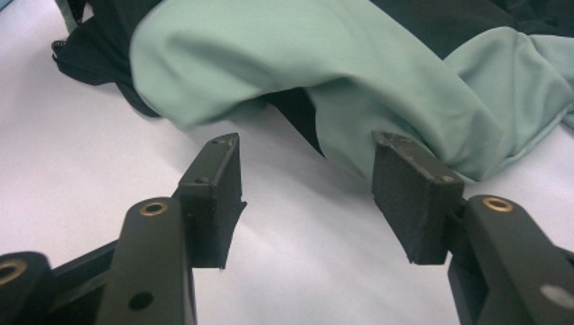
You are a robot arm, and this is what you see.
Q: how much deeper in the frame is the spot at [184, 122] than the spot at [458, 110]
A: 1.2 in
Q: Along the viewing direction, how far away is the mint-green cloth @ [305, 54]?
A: 4.6 in
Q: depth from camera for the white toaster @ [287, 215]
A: not in view
